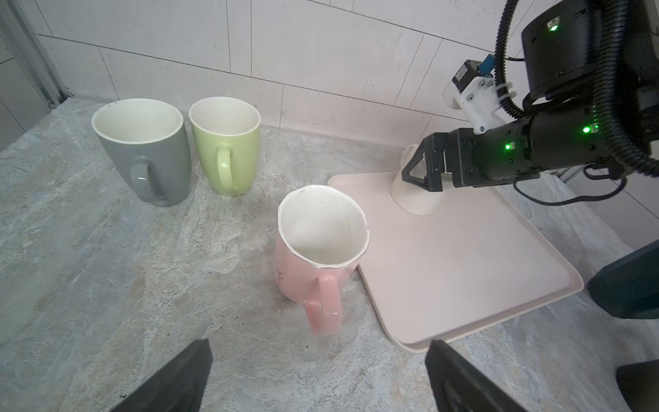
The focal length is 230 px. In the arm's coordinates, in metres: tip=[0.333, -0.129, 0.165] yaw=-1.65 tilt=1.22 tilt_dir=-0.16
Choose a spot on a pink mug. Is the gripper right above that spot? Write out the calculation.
Pink mug: at (310, 269)
Spot straight below the gripper: (282, 398)
Offset right in the image ≈ 0.005 m
Offset up in the image ≈ 0.067 m
Image right, in the arm's axes = (cos(yaw), sin(yaw)) = (cos(-1.65), sin(-1.65)) = (-0.079, -0.997)
Image up, in the arm's axes = (-sin(yaw), cos(yaw)) = (0.997, -0.079)
Move = offset right × image right + offset up × image up = 0.005 × (-0.079, -0.997) + 0.067 × (0.997, -0.079) = (0.066, -0.010) m
Target = tip + move = (0.333, -0.129) + (0.066, -0.010) = (0.399, -0.139) m
Distance to move = √(0.066² + (-0.010)²) = 0.067 m
Lined up (within 0.02 m)? 0.067 ≥ 0.02, so no
